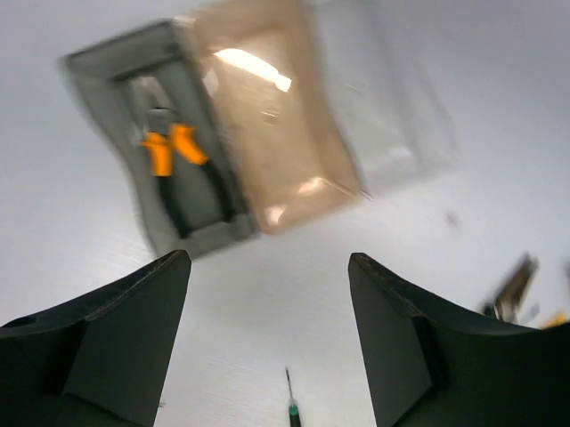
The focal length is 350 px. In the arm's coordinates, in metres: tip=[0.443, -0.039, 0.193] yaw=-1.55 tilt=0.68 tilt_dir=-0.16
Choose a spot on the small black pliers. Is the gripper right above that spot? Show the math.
Small black pliers: pixel (167, 154)
Going straight down, the gripper lands at: (247, 196)
Offset right in the image ≈ -0.067 m
Offset up in the image ≈ 0.038 m
Image right, in the arm's axes = (cos(yaw), sin(yaw)) = (cos(-1.55), sin(-1.55)) = (0.021, -1.000)
Image up, in the arm's axes = (-sin(yaw), cos(yaw)) = (1.000, 0.021)
Move = offset right · image right + offset up · image up = -0.067 · (0.021, -1.000) + 0.038 · (1.000, 0.021) = (0.037, 0.068) m
Target = tip + move = (0.443, -0.039) + (0.037, 0.068) = (0.480, 0.029) m
Length of the move = √(0.037² + 0.068²) = 0.077 m
Lined up (within 0.02 m)? 0.077 ≥ 0.02, so no
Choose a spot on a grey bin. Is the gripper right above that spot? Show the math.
Grey bin: pixel (117, 107)
Going straight down, the gripper lands at: (247, 196)
Offset right in the image ≈ -0.108 m
Offset up in the image ≈ 0.076 m
Image right, in the arm's axes = (cos(yaw), sin(yaw)) = (cos(-1.55), sin(-1.55)) = (0.021, -1.000)
Image up, in the arm's axes = (-sin(yaw), cos(yaw)) = (1.000, 0.021)
Move = offset right · image right + offset up · image up = -0.108 · (0.021, -1.000) + 0.076 · (1.000, 0.021) = (0.074, 0.110) m
Target = tip + move = (0.443, -0.039) + (0.074, 0.110) = (0.517, 0.071) m
Length of the move = √(0.074² + 0.110²) = 0.133 m
Lined up (within 0.02 m)? 0.133 ≥ 0.02, so no
